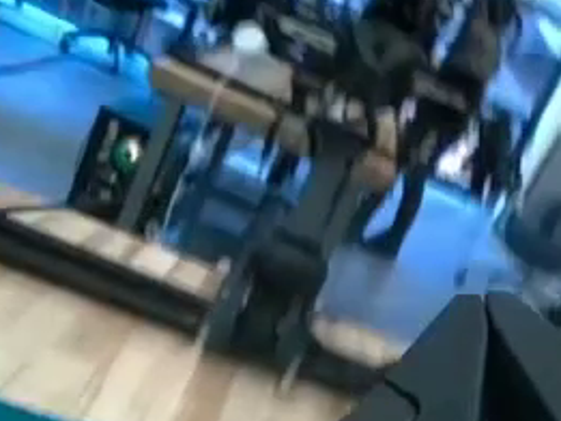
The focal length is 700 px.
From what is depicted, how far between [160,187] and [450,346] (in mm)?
2308

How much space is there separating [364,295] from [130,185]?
4.065 ft

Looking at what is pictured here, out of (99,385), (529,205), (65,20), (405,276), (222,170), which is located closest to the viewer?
(99,385)

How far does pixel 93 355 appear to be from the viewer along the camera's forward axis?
0.74 metres

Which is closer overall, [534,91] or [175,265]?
[175,265]

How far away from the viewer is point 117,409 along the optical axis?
0.68 metres

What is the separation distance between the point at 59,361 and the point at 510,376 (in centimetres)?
68.6

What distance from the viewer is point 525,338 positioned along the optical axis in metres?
0.08

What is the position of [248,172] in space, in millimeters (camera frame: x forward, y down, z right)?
(2866, -150, -114)

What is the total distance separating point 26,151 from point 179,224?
36.19 inches

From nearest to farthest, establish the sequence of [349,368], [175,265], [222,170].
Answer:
[349,368], [175,265], [222,170]

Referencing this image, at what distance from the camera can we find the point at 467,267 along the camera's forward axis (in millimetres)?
4022

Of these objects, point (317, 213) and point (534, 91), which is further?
point (534, 91)

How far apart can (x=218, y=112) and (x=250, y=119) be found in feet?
0.32

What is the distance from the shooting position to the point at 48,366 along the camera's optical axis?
2.297ft

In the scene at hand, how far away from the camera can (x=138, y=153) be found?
2.52m

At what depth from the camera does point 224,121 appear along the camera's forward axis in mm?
2191

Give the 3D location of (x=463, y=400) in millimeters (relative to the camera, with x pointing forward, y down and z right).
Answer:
(68, 19, 18)

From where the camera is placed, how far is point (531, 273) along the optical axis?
3.95m

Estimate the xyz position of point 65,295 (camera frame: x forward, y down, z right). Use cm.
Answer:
(81.4, 9.2, -22.5)

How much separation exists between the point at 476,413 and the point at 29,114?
364.1 centimetres

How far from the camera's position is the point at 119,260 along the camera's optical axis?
35.28 inches
